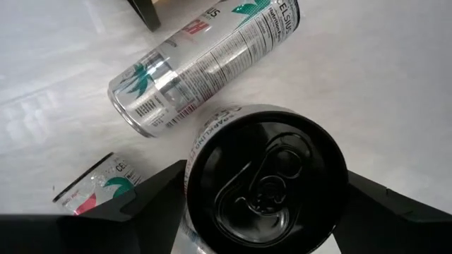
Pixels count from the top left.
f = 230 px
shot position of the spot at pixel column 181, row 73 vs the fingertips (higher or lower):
higher
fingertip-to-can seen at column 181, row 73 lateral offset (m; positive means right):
-0.044
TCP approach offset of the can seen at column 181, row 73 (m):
0.071
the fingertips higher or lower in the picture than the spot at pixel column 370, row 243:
higher
